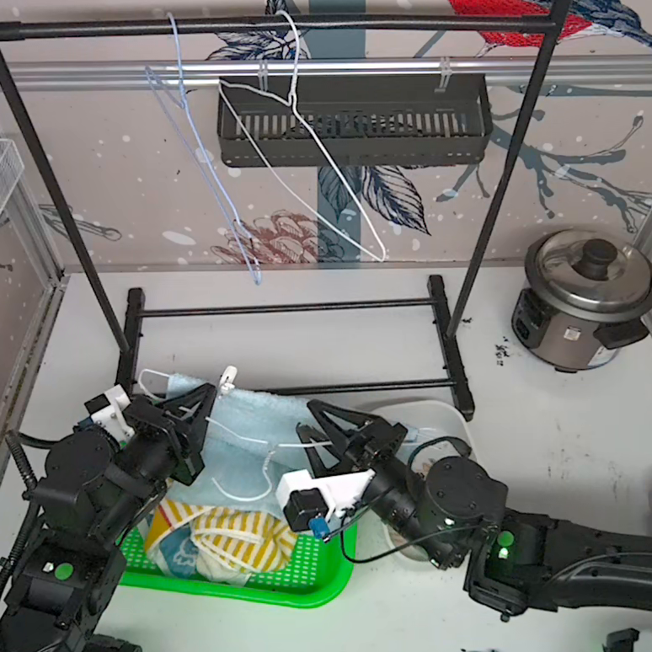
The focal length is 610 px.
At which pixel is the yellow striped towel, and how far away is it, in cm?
(243, 542), 81.9 cm
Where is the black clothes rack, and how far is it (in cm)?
(262, 8), 91.2 cm
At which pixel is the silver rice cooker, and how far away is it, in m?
(589, 292), 0.945 m
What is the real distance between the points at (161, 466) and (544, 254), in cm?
70.3
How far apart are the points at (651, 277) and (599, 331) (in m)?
0.118
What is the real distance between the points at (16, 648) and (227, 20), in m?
0.621
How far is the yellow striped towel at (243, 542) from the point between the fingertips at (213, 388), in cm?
23.6
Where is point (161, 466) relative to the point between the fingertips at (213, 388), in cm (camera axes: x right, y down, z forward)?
-4.0, 7.0, -9.0
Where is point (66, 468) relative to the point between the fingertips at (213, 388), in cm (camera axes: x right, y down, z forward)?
-9.9, 4.9, -18.9
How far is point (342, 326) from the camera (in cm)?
113.7
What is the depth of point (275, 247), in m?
1.257
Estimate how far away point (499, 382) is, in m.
1.068
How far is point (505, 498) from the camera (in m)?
0.520
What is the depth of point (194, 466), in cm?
67.4
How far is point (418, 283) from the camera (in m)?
1.220
